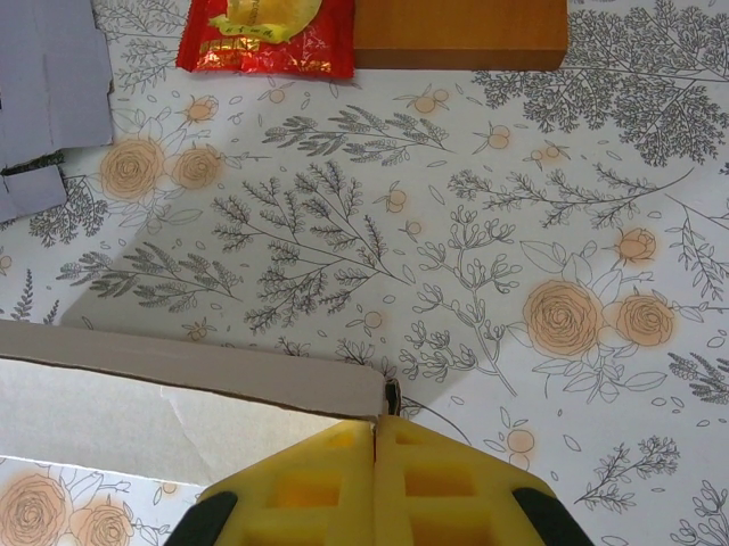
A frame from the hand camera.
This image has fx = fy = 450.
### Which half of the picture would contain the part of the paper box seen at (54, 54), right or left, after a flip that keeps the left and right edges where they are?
Left.

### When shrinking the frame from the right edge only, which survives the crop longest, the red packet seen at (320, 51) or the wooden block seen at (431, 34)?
The red packet.

